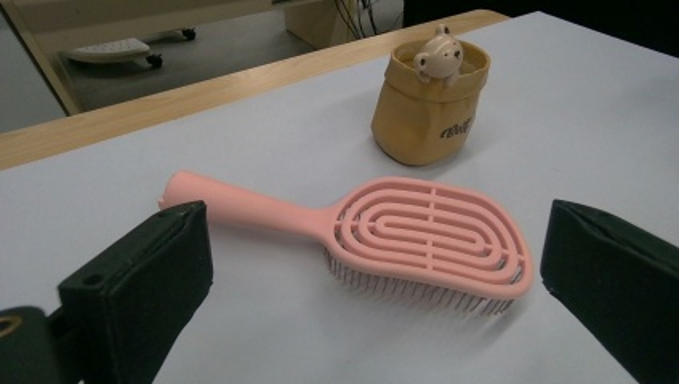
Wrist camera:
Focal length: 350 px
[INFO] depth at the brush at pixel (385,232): 8 in
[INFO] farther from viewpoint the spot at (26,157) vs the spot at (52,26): the spot at (52,26)
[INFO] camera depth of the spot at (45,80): 43 in
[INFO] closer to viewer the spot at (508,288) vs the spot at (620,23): the spot at (508,288)
